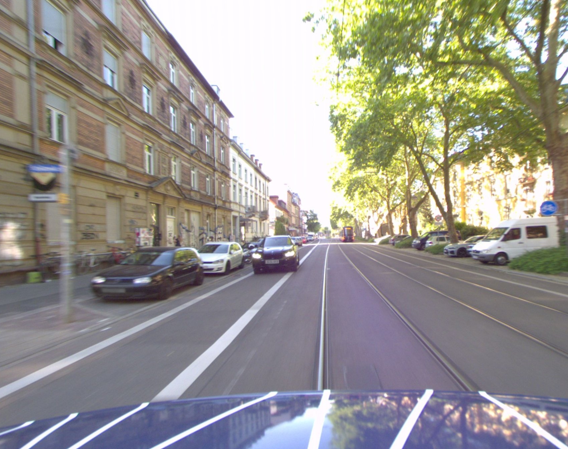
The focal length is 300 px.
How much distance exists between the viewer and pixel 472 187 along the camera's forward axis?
1601 inches

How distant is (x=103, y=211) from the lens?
1603cm

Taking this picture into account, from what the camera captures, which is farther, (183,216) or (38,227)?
(183,216)

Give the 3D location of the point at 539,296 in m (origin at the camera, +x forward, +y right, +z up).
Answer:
(7.43, 7.18, -2.02)

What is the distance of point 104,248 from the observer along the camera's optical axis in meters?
16.0

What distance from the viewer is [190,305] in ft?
27.9

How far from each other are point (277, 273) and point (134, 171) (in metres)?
10.3

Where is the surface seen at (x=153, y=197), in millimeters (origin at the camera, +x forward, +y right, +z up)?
(20189, -7802, 1615)

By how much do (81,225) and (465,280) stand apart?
16.3 metres

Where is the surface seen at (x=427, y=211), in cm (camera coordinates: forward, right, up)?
(5123, 2602, 238)

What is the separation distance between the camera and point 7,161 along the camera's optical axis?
11655 millimetres

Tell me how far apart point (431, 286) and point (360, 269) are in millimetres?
5495

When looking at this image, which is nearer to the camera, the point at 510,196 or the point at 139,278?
the point at 139,278

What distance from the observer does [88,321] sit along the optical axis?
7304mm

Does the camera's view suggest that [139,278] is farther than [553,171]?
No

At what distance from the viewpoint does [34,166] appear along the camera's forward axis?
486 inches

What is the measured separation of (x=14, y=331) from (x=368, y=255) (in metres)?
22.1

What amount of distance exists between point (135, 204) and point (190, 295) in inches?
411

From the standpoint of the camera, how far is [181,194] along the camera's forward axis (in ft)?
75.9

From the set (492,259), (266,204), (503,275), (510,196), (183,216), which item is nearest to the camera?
(503,275)

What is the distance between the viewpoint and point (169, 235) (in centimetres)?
2259

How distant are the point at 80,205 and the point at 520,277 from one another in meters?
19.2

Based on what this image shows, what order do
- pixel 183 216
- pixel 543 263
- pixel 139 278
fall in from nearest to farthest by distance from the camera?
pixel 139 278
pixel 543 263
pixel 183 216
